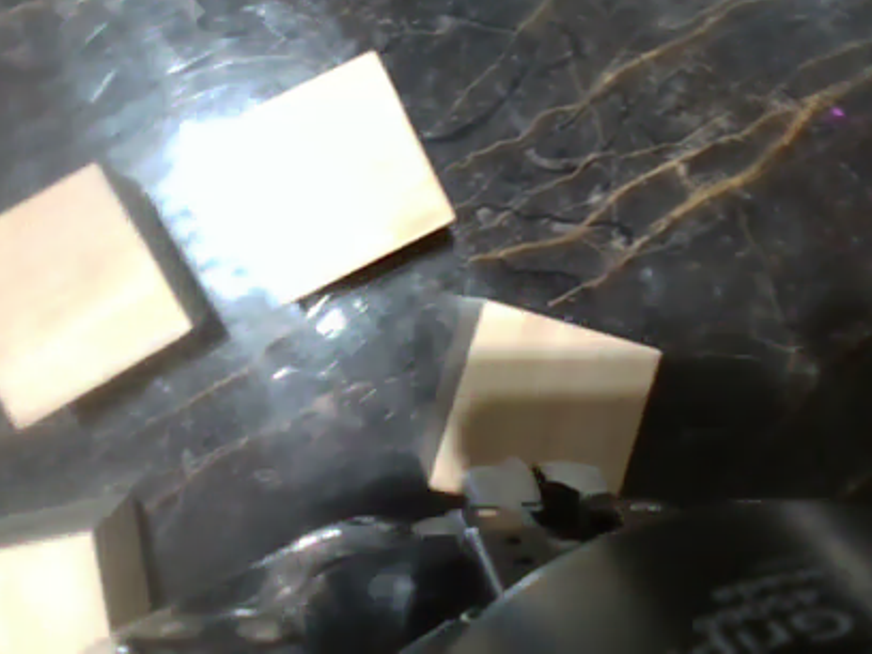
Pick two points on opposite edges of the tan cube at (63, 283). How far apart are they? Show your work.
True size ~ 4.6 cm
Edges: (19, 204), (115, 375)
Apparent size = sqrt((115 - 19)**2 + (375 - 204)**2) = 196 px
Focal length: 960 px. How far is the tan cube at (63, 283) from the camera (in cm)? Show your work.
Depth = focal length * true size / apparent size = 960 * 4.6 / 196 = 22.5 cm
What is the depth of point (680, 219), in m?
0.284
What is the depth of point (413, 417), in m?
0.278
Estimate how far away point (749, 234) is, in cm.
28.5
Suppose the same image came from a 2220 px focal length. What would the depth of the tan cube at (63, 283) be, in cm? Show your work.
Depth = focal length * true size / apparent size = 2220 * 4.6 / 196 = 52.1 cm
